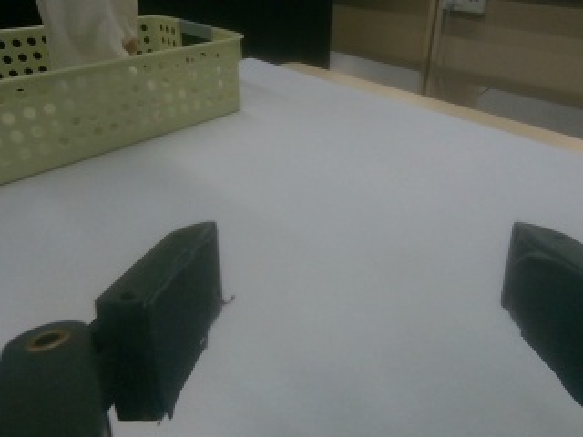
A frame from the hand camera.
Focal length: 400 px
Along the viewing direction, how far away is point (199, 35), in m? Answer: 0.500 m.
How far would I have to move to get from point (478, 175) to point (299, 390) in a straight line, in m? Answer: 0.250 m.
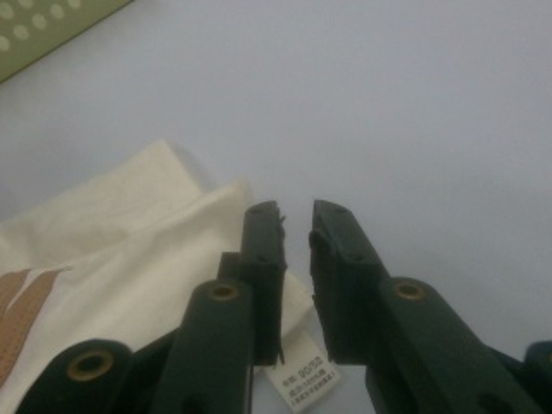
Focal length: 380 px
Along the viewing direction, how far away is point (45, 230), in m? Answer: 0.171 m.
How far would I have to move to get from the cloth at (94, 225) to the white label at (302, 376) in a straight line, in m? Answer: 0.112 m.
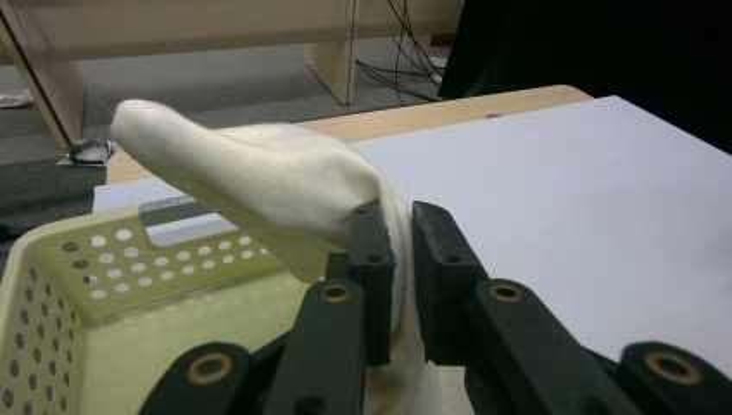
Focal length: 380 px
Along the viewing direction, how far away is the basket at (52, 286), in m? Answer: 0.234 m.
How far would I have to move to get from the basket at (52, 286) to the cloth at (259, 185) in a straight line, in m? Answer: 0.220 m.
